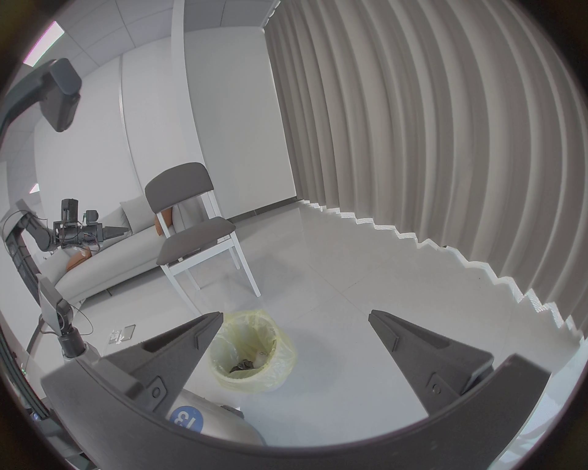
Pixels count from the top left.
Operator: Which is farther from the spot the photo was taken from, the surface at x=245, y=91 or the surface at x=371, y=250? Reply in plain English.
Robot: The surface at x=245, y=91 lies farther out.
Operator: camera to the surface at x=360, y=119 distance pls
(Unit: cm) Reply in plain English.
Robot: Maybe 103 cm.
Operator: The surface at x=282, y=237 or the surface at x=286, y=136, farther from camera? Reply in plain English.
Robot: I'd go with the surface at x=286, y=136.
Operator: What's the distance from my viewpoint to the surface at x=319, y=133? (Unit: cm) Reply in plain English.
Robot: It's roughly 146 cm from the lens.
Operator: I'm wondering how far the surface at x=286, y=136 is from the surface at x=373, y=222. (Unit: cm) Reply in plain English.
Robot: Just about 168 cm.
